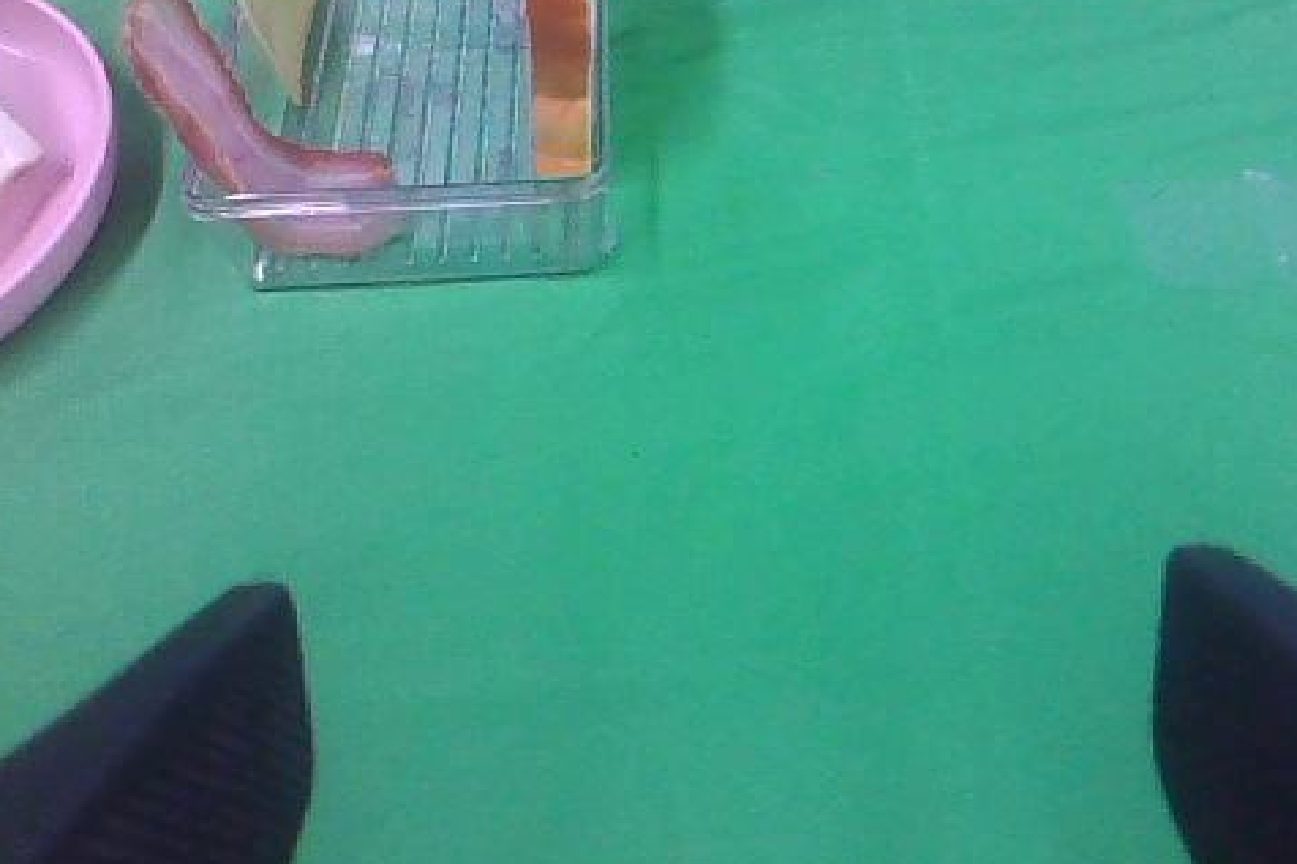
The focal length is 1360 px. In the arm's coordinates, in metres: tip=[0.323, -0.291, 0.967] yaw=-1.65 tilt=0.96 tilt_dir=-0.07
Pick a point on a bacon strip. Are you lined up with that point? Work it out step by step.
Bacon strip: pixel (186, 80)
Spot straight below the gripper: below the image
Offset right in the image ≈ -0.160 m
Offset up in the image ≈ 0.257 m
Image right, in the arm's axes = (cos(yaw), sin(yaw)) = (cos(-1.65), sin(-1.65)) = (-0.079, -0.997)
Image up, in the arm's axes = (-sin(yaw), cos(yaw)) = (0.997, -0.079)
Move = offset right · image right + offset up · image up = -0.160 · (-0.079, -0.997) + 0.257 · (0.997, -0.079) = (0.269, 0.139) m
Target = tip + move = (0.323, -0.291) + (0.269, 0.139) = (0.592, -0.152) m
Length of the move = √(0.269² + 0.139²) = 0.303 m
Lined up (within 0.02 m)? 0.303 ≥ 0.02, so no
